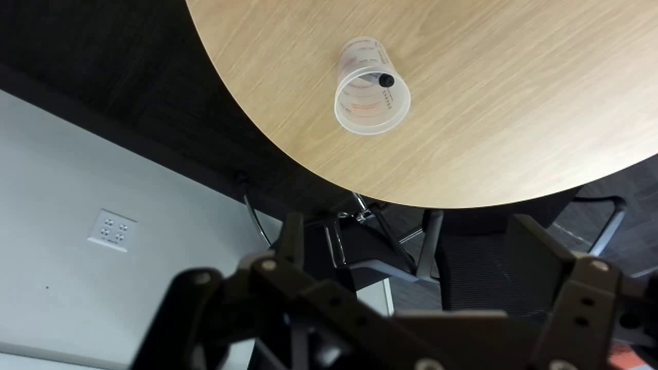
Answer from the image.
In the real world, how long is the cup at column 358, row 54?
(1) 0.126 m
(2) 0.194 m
1
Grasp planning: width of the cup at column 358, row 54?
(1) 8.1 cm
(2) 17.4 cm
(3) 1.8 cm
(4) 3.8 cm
1
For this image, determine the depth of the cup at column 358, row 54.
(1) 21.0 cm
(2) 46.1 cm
2
